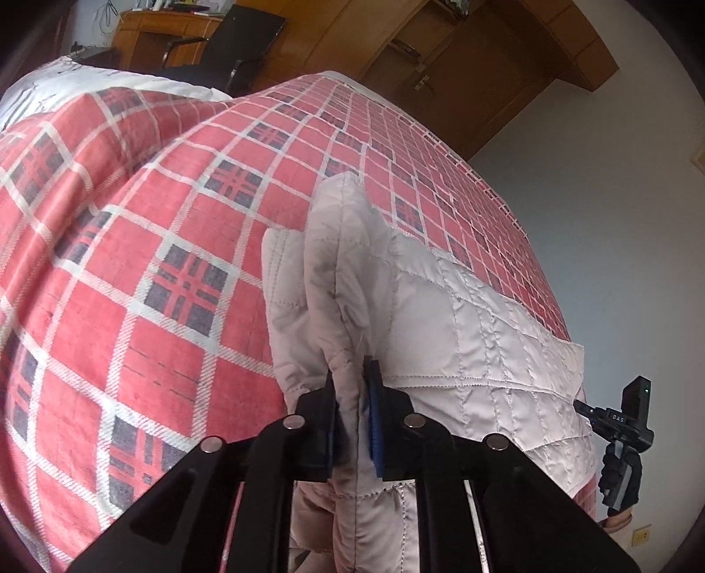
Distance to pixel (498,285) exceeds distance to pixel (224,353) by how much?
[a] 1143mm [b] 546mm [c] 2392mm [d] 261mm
d
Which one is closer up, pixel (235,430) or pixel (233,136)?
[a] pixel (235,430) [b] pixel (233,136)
a
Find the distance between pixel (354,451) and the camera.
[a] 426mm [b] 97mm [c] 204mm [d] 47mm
b
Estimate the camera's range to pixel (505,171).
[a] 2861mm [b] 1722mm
b
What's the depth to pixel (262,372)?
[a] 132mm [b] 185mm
a
